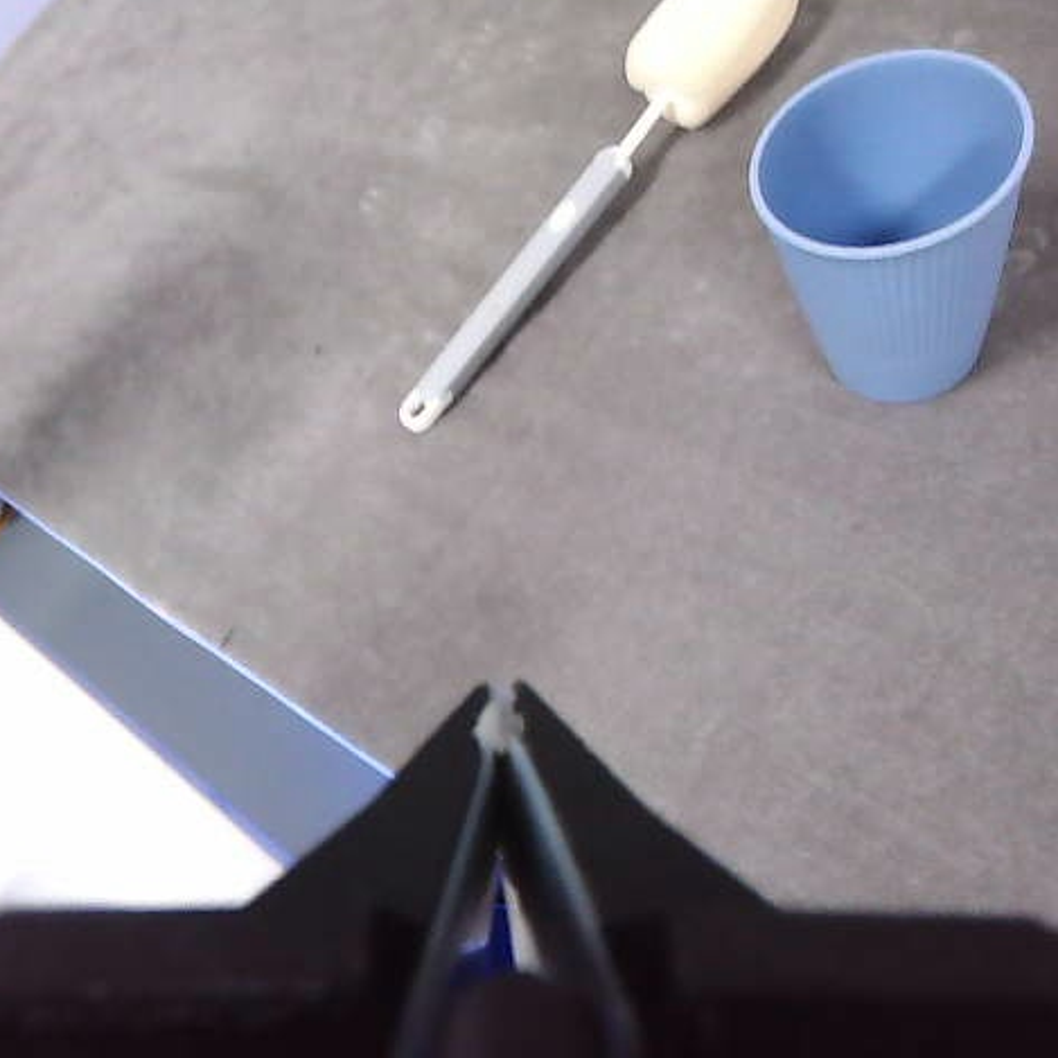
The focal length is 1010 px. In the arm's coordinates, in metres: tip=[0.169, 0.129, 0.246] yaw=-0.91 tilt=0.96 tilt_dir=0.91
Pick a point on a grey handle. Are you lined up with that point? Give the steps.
Grey handle: at (603, 179)
Where the gripper would land if lowered vertically: (744, 964)
Gap right in the image ≈ -0.022 m
Gap up in the image ≈ 0.332 m
Image right, in the arm's axes = (cos(yaw), sin(yaw)) = (cos(-0.91), sin(-0.91)) = (0.614, -0.790)
Image up, in the arm's axes = (-sin(yaw), cos(yaw)) = (0.790, 0.614)
Move = gap right × image right + gap up × image up = -0.022 × (0.614, -0.790) + 0.332 × (0.790, 0.614) = (0.249, 0.221) m
New position = tip + move = (0.169, 0.129) + (0.249, 0.221) = (0.418, 0.350) m
Length of the move = √(0.249² + 0.221²) = 0.333 m
Lined up (within 0.02 m)? 0.333 ≥ 0.02, so no
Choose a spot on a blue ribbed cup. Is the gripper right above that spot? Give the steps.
Blue ribbed cup: at (887, 168)
Where the gripper would land if lowered vertically: (744, 964)
Gap right in the image ≈ 0.088 m
Gap up in the image ≈ 0.241 m
Image right, in the arm's axes = (cos(yaw), sin(yaw)) = (cos(-0.91), sin(-0.91)) = (0.614, -0.790)
Image up, in the arm's axes = (-sin(yaw), cos(yaw)) = (0.790, 0.614)
Move = gap right × image right + gap up × image up = 0.088 × (0.614, -0.790) + 0.241 × (0.790, 0.614) = (0.244, 0.078) m
New position = tip + move = (0.169, 0.129) + (0.244, 0.078) = (0.413, 0.207) m
Length of the move = √(0.244² + 0.078²) = 0.256 m
Lined up (within 0.02 m)? 0.256 ≥ 0.02, so no
